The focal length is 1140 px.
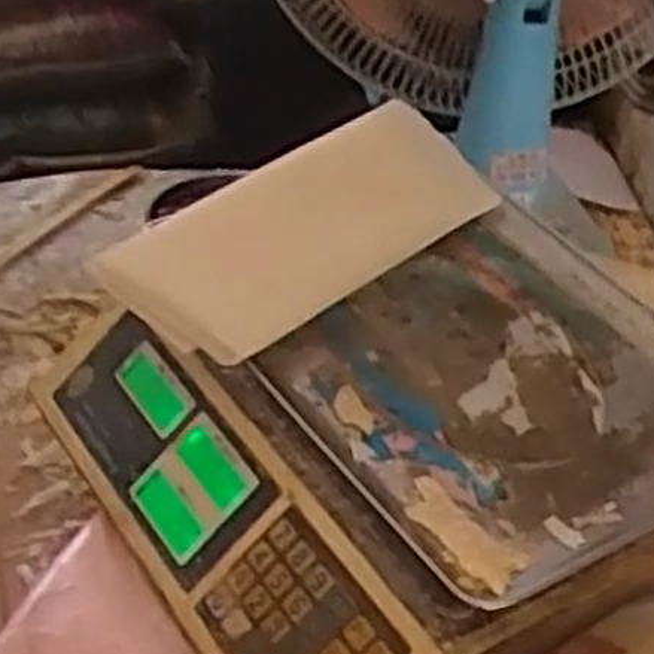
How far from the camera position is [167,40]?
1.843 m

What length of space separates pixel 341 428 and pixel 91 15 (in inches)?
54.91

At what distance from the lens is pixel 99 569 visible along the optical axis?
2.056ft

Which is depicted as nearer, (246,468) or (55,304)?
(246,468)

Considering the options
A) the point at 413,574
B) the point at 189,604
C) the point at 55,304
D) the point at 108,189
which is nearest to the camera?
the point at 413,574

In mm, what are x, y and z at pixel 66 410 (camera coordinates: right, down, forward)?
(-161, 52, 712)

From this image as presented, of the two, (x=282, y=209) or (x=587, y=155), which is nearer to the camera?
(x=282, y=209)

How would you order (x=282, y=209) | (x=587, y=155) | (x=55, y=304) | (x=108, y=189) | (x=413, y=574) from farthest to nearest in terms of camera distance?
(x=587, y=155), (x=108, y=189), (x=55, y=304), (x=282, y=209), (x=413, y=574)

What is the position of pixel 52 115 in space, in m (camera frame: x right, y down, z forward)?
(-0.435, -0.333, 1.890)

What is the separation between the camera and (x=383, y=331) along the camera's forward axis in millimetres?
665

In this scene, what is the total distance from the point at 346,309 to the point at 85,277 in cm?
35.6

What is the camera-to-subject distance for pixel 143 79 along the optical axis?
1860 mm

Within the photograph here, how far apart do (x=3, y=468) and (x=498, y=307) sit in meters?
0.353

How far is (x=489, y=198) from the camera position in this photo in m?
0.755

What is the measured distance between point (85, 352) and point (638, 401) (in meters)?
0.334

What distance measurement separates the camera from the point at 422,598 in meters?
0.536

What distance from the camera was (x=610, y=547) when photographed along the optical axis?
1.777 ft

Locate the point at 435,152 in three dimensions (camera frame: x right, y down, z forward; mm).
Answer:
(73, -115, 767)

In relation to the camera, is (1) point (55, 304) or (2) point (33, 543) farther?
(1) point (55, 304)

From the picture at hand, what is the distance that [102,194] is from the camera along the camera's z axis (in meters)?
1.064

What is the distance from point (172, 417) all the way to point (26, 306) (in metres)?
0.310

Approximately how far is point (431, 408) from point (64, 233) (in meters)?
0.509

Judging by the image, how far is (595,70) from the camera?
38.60 inches
